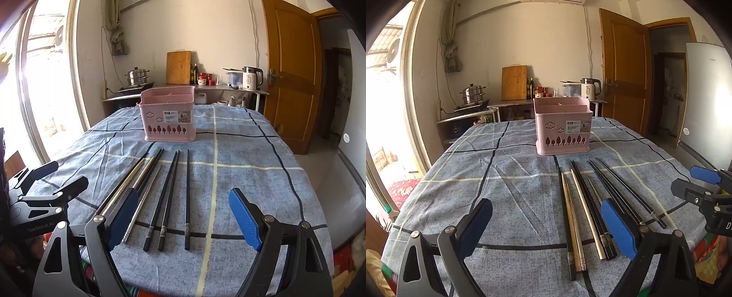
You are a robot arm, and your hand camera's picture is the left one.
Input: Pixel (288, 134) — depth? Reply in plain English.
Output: The camera is 1.34 m from pixel (288, 134).
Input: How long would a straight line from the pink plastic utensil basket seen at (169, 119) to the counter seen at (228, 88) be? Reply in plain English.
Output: roughly 1.16 m
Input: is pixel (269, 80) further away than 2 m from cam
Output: Nope.
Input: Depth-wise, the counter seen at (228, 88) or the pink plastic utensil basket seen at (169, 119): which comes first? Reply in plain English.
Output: The pink plastic utensil basket is nearer the lens.
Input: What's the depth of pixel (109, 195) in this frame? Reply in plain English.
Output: Roughly 0.23 m from the viewpoint.
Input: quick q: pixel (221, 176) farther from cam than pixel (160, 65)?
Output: Nope.
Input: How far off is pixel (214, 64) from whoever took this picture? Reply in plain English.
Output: Roughly 1.43 m.
